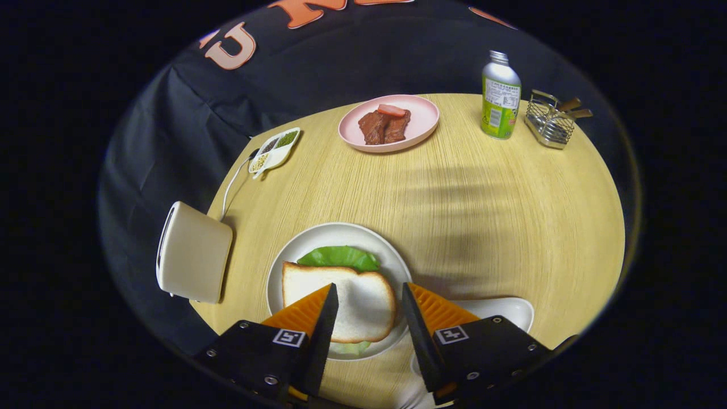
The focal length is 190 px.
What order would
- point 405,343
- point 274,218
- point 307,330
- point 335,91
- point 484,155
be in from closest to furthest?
point 307,330, point 405,343, point 484,155, point 274,218, point 335,91

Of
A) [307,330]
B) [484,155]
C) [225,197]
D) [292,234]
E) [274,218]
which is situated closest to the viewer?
[307,330]

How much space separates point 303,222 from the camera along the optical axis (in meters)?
0.290

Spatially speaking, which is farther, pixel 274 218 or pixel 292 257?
pixel 274 218

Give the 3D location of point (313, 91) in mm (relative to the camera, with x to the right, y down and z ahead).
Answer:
(-187, -470, 488)

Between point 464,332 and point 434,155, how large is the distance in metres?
0.273

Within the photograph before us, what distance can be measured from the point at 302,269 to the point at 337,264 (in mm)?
41

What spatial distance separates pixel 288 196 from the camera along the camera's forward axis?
335 millimetres

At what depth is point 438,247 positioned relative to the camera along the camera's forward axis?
0.671 ft

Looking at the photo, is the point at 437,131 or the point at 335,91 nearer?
the point at 437,131

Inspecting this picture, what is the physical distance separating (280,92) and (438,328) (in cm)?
80.9

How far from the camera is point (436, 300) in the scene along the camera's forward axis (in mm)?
108

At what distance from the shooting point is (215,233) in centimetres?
28.0

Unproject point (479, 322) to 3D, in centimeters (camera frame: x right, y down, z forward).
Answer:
(5.7, 6.5, 6.6)

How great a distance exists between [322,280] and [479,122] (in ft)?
1.298

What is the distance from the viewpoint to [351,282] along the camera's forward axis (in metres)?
0.180

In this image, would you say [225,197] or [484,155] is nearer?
[484,155]

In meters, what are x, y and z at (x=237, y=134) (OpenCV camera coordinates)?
(-0.680, -0.462, 0.707)

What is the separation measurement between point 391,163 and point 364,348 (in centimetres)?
29.8

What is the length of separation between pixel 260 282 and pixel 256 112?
0.857 metres

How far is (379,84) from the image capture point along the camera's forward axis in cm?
42.1

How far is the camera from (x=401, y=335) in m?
0.149

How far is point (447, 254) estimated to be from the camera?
0.197 meters
